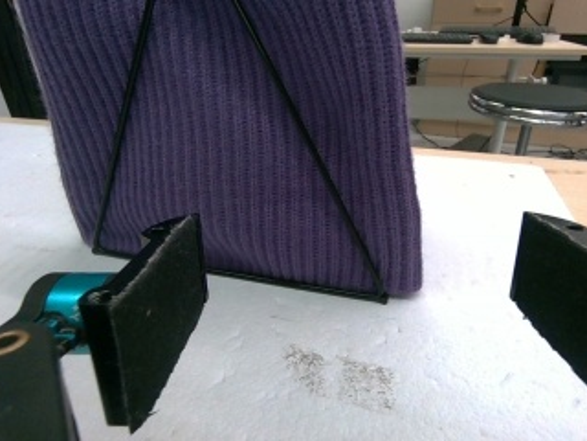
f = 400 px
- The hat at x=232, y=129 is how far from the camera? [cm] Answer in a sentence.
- Looking through the camera, the hat at x=232, y=129 is about 19.7 centimetres away.
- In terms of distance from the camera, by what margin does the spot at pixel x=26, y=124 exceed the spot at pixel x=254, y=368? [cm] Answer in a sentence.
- In this image, the spot at pixel x=26, y=124 is behind the spot at pixel x=254, y=368 by roughly 37.2 centimetres.
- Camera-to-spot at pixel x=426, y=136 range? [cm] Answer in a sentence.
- The spot at pixel x=426, y=136 is at a depth of 248.7 centimetres.
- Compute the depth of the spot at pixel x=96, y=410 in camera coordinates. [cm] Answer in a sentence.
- The distance between the camera and the spot at pixel x=96, y=410 comes out to 16.8 centimetres.
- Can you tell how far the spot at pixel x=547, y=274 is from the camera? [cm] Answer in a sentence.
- In camera coordinates, the spot at pixel x=547, y=274 has a depth of 8.8 centimetres.
